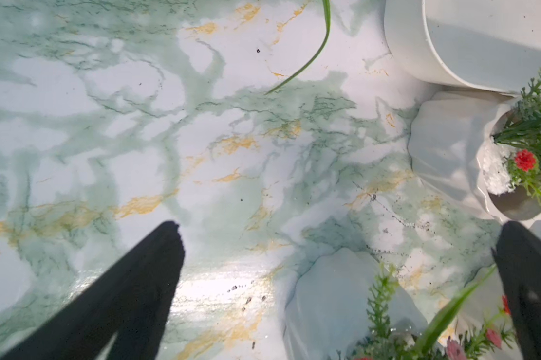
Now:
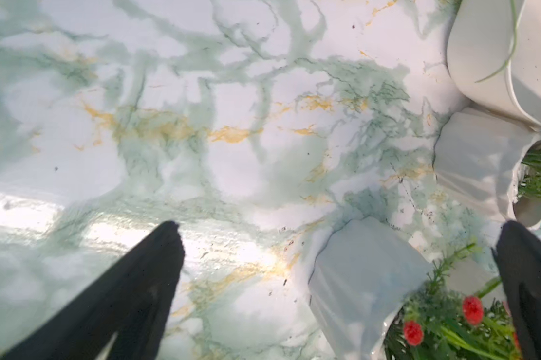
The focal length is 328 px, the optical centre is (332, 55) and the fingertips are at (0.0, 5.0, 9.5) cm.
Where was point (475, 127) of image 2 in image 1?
[440, 114]
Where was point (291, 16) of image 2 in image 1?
[178, 64]
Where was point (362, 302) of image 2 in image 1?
out of view
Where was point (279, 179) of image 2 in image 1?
[213, 236]
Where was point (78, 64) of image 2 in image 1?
out of view
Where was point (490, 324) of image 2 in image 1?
out of view
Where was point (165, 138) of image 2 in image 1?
[68, 229]
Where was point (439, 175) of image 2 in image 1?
[421, 179]
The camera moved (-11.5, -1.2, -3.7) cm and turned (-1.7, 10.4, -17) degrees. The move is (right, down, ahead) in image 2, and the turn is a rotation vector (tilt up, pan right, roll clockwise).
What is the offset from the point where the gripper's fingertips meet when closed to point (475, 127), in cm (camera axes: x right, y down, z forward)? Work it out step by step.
In image 1: (440, 114)
Lens distortion: small
Corrected for the turn = (440, 114) rotated by (1.7, -10.4, 17) degrees = (358, 121)
Parallax in x = 358 - 475 = -117 px
Pixels from centre = 358 - 332 = 26 px
Depth = (focal length * move right - pixels from centre * move ahead) / parallax = (328 * (-11.5) - 26 * (-3.7)) / (-117) = (-3772 - (-96.2)) / (-117) = -3675.8 / (-117) = 31.4 cm
Right of the camera: about 13.7 cm
Down from the camera: about 6.5 cm
From the fingertips = (right, down, depth) - fingertips = (13.7, 6.5, 31.4) - (0.0, 5.0, 9.5) = (13.7, 1.5, 21.9) cm
Is that point where the fingertips would close? no
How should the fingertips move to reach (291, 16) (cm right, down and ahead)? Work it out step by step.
In image 1: (178, 64)
Lens distortion: small
Corrected for the turn = (178, 64) rotated by (1.7, -10.4, 17) degrees = (104, -5)
Parallax in x = 104 - 291 = -187 px
Pixels from centre = 104 - 332 = -228 px
Depth = (focal length * move right - pixels from centre * move ahead) / parallax = (328 * (-11.5) - (-228) * (-3.7)) / (-187) = (-3772 - 843.6) / (-187) = -4615.6 / (-187) = 24.7 cm
Right of the camera: about -3.1 cm
Down from the camera: about -2.7 cm
From the fingertips = (right, down, depth) - fingertips = (-3.1, -2.7, 24.7) - (0.0, 5.0, 9.5) = (-3.1, -7.7, 15.2) cm
Is that point where the fingertips would close? no
